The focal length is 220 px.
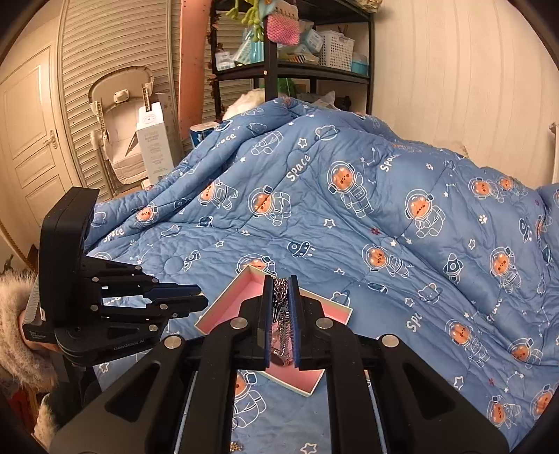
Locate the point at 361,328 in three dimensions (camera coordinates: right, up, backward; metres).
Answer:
(0.136, -0.169, -0.307)

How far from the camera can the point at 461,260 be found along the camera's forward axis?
325 millimetres

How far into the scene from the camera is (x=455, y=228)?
0.340m

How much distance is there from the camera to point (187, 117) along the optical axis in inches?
32.56

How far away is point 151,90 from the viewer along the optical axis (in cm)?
104.8

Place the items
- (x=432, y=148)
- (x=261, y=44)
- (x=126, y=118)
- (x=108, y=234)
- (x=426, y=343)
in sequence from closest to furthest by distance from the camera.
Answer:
(x=426, y=343) → (x=108, y=234) → (x=432, y=148) → (x=261, y=44) → (x=126, y=118)

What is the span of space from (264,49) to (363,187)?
1.995ft

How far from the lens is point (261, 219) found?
0.510 meters

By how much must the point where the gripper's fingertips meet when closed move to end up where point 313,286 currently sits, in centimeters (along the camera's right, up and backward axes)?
(6.4, -7.8, -26.1)

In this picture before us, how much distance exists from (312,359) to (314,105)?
0.897 metres

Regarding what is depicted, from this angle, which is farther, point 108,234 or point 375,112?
point 375,112

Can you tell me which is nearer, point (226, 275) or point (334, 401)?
point (334, 401)

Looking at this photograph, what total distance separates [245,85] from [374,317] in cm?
201.6

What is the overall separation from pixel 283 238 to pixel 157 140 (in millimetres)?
584

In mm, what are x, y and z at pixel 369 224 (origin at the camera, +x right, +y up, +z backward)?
(208, 3, -464)

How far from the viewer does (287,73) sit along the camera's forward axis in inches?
26.18

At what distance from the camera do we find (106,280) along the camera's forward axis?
146 mm

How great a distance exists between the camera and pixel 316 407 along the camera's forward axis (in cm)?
21.9

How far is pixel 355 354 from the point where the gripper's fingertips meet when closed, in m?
0.074

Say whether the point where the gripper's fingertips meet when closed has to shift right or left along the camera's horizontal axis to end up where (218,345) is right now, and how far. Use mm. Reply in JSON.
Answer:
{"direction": "left", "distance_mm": 22}

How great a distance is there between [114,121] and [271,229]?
1409mm

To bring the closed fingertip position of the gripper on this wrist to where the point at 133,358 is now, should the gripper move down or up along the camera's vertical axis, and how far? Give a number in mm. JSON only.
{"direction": "down", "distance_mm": 125}

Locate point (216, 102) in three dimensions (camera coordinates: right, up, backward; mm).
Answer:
(-333, 656, -979)

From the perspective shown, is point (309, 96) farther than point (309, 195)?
Yes

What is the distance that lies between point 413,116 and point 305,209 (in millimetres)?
1009

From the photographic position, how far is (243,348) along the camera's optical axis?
2.74 inches

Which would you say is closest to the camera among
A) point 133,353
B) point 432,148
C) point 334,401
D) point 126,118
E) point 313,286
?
point 334,401
